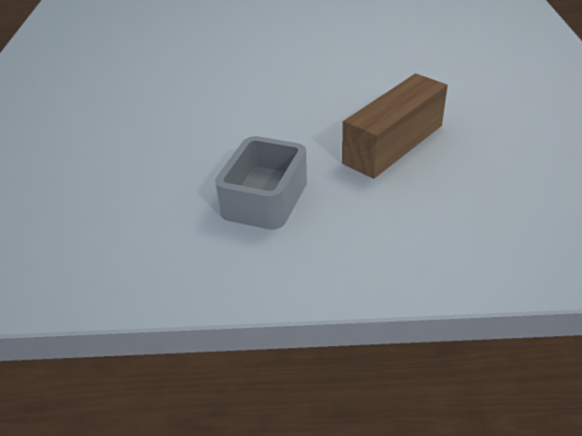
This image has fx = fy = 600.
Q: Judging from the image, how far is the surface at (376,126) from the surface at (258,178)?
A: 118 mm
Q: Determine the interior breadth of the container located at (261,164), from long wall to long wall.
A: 47 mm
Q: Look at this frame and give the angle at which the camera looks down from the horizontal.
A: 41°
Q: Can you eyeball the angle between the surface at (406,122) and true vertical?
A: 0°
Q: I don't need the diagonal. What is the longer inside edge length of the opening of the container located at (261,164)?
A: 66 mm
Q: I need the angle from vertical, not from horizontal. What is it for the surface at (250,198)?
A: 1°
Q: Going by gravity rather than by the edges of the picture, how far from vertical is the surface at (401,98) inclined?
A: 90°
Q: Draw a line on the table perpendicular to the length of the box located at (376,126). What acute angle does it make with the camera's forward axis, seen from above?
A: 48°
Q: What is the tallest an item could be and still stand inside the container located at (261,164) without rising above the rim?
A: 30 mm
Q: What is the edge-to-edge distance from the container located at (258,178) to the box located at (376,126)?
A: 41 mm
